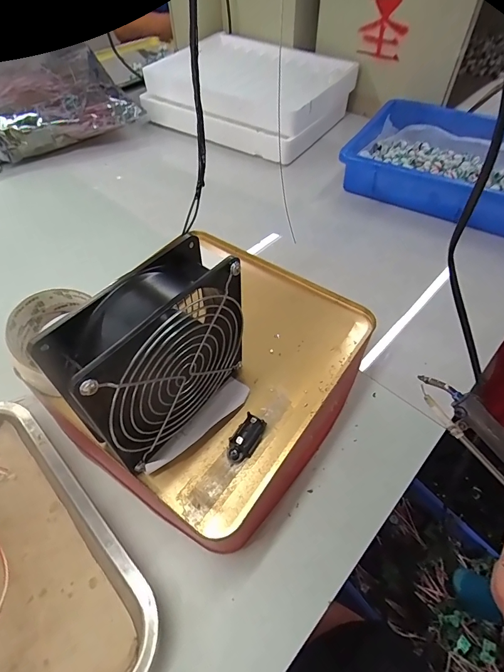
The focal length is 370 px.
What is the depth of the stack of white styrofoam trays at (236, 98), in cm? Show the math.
Opposite edges: (143, 68), (345, 113)
Physical span: about 40.2 cm
Span in pixels = sqrt((345 - 143)^2 + (113 - 68)^2) = 207 px
Depth = focal length * physical span / span in pixels = 370 * 40.2 / 207 = 71.9 cm
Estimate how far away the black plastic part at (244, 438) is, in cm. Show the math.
Opposite edges: (261, 418), (231, 462)
Physical span: about 3.9 cm
Span in pixels = sqrt((261 - 231)^2 + (462 - 418)^2) = 53 px
Depth = focal length * physical span / span in pixels = 370 * 3.9 / 53 = 27.2 cm
